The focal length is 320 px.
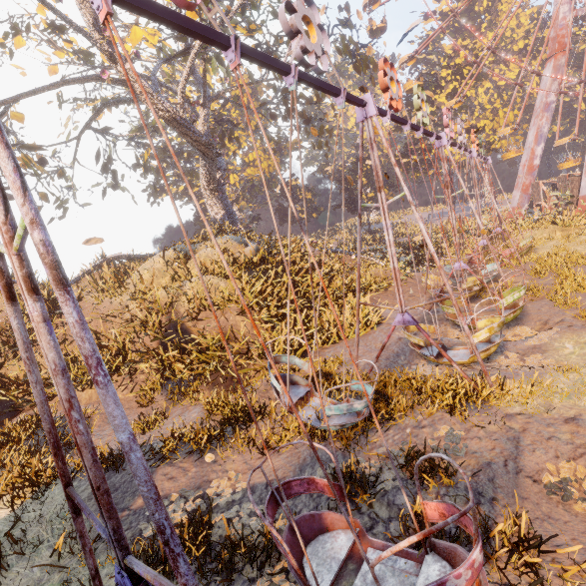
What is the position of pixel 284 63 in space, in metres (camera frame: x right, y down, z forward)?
(-0.12, -3.04, 4.19)

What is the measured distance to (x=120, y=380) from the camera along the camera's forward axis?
1112 cm

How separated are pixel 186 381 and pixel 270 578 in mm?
7079

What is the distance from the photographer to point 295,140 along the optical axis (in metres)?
44.5

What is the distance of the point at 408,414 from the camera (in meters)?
6.54

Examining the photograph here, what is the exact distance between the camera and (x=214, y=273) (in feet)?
42.8

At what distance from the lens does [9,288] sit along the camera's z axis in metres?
2.39

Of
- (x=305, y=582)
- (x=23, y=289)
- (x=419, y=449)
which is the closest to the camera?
(x=23, y=289)

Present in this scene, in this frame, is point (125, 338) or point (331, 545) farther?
point (125, 338)

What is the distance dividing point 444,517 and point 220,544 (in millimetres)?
3095

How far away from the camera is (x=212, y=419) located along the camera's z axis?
7758 mm

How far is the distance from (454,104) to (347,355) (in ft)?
91.6

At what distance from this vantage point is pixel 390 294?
1691 centimetres

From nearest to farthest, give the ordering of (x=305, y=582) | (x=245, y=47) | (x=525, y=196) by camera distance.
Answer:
(x=305, y=582)
(x=245, y=47)
(x=525, y=196)

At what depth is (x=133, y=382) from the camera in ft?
35.7

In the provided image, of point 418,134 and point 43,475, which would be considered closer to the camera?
point 43,475

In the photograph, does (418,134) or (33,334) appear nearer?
(418,134)

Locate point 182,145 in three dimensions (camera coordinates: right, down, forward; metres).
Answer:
(-13.90, -18.57, 40.04)

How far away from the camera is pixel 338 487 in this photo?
13.4 ft

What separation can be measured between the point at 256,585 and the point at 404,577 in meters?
1.84

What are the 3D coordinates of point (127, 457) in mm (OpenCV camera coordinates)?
(-838, 833, 1634)

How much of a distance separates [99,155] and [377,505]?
21910 mm

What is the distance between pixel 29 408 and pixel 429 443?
13051 mm
